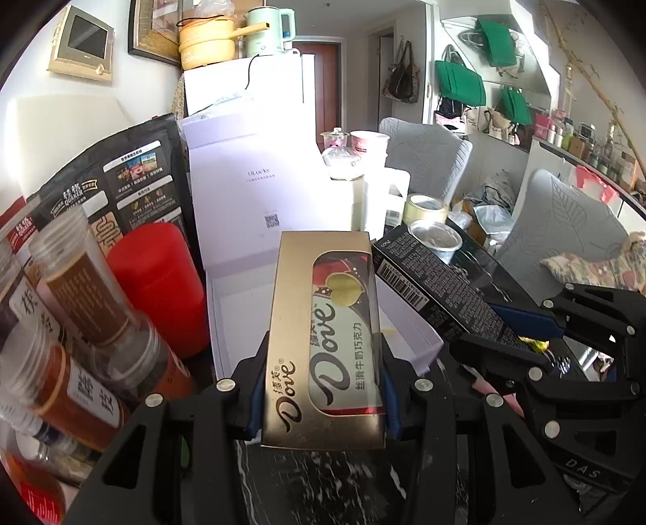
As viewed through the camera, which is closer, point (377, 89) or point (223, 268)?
point (223, 268)

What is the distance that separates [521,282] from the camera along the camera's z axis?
1.544ft

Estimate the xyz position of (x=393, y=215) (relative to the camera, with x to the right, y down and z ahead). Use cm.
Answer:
(14.9, -12.2, 49.3)

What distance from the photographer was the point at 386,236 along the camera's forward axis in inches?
5.03

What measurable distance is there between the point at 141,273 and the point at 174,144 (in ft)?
0.63

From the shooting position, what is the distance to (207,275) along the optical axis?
307 mm

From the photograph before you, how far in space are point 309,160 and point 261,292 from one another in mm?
230

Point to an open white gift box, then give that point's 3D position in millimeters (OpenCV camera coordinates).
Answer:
(238, 307), at (-118, 48, 338)

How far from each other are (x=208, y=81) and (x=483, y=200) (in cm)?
199.5

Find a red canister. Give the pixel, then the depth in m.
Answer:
(156, 279), 0.198 m

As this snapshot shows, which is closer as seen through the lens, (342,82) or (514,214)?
(514,214)

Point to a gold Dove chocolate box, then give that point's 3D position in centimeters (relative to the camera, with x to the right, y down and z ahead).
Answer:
(323, 335), at (0.1, 2.3, 9.1)

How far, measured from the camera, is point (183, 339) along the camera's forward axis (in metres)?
0.25

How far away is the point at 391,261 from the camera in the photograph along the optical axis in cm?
12.1

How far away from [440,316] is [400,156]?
2.673 ft

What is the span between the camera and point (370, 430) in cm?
7.4

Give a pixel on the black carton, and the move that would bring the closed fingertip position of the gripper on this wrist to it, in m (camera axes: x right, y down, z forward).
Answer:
[428,283], offset (0.053, -0.030, -0.015)

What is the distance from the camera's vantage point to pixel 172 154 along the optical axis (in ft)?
0.86

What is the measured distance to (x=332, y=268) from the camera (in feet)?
0.35

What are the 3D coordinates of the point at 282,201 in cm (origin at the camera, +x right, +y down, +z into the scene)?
(-5.9, -10.8, 35.9)

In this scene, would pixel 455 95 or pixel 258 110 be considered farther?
pixel 455 95
